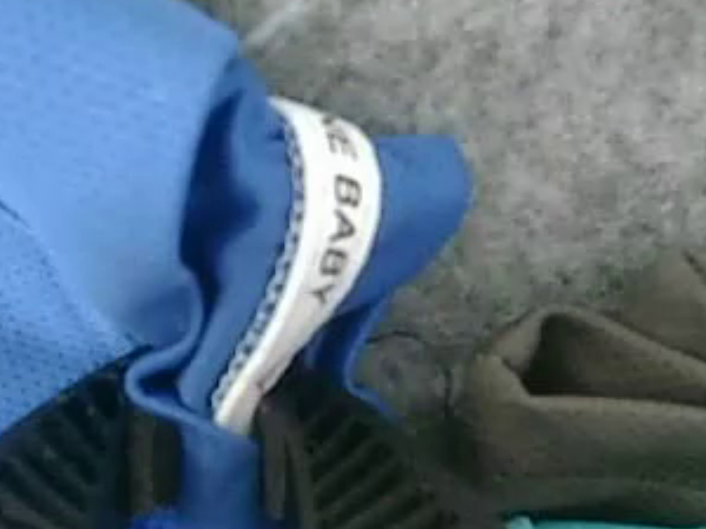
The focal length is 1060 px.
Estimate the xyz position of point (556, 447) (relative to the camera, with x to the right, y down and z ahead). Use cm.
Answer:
(2.1, 1.9, 11.1)

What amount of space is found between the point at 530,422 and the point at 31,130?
0.06 metres

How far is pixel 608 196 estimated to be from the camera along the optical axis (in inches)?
4.79

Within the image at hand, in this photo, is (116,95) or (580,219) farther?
(580,219)

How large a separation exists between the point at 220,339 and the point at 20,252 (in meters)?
0.03

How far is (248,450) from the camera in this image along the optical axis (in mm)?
115

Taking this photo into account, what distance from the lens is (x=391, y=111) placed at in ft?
0.38

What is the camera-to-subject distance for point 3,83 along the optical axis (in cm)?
9.2

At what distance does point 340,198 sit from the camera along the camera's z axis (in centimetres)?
10.1

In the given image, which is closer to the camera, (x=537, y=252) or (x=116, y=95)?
(x=116, y=95)

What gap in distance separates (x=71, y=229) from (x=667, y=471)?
0.213ft

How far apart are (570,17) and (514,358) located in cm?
3.7

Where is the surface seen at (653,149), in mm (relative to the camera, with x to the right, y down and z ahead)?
(33, -13, 120)

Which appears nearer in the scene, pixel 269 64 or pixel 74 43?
pixel 74 43

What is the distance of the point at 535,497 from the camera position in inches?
4.53

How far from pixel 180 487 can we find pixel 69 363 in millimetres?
19

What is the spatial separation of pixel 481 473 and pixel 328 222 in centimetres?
3.4

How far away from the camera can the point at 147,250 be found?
9.9cm

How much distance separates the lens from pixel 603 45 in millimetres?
115

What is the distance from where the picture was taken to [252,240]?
102 millimetres

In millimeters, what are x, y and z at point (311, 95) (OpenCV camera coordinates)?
(-4, -18, 115)
